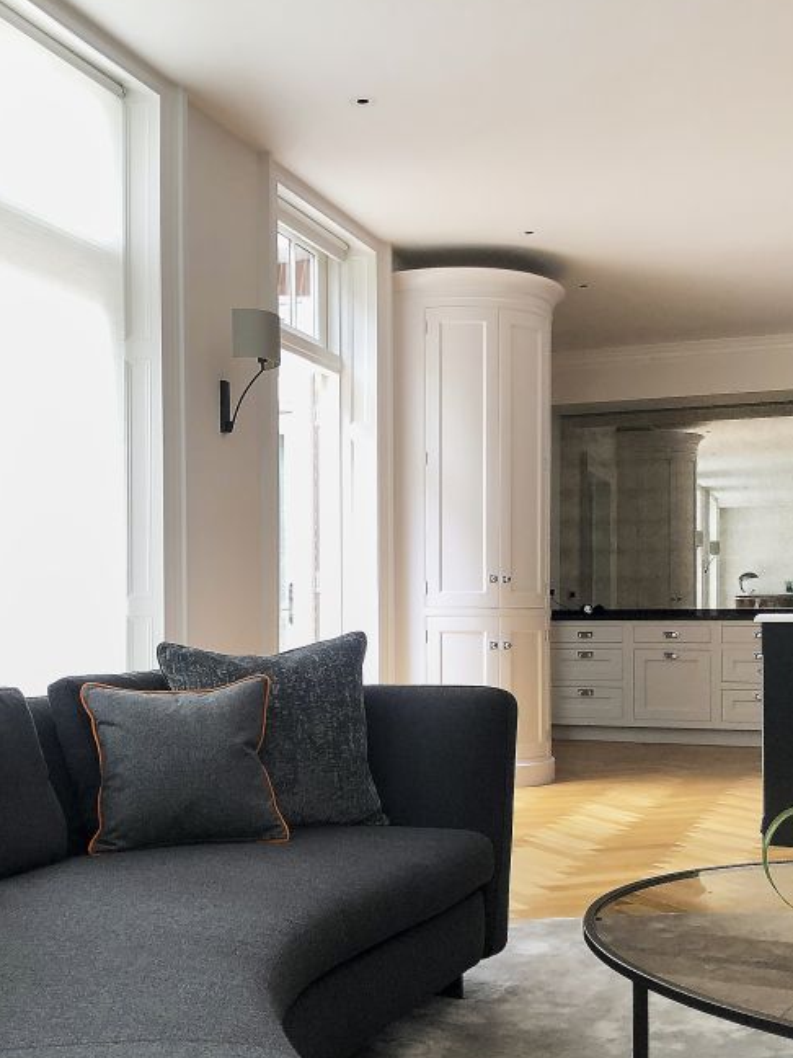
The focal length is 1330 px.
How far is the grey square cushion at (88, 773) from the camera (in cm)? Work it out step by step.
Edges: (159, 672), (77, 841)
True size ~ 40.4 cm
Size in pixels = sqrt((159 - 77)**2 + (841 - 672)**2) = 188 px
Distance from the camera = focal length * true size / size in pixels = 1330 * 40.4 / 188 = 285.8 cm
